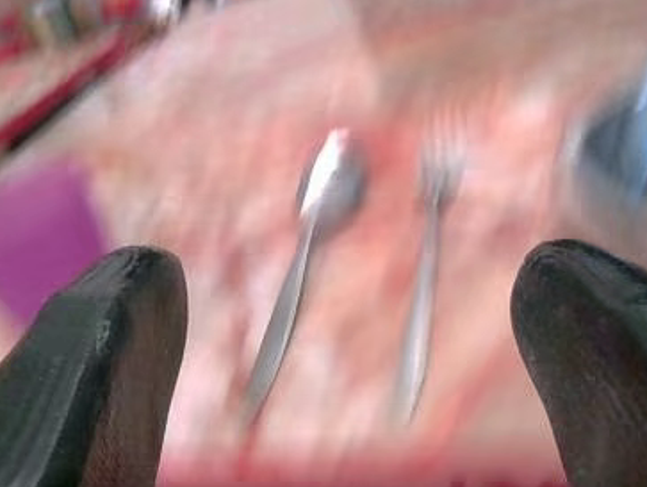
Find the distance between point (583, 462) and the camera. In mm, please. 84 mm.
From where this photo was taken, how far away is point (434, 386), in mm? 252 mm.
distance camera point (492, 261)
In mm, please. 302 mm.
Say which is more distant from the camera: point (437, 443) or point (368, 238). Point (368, 238).
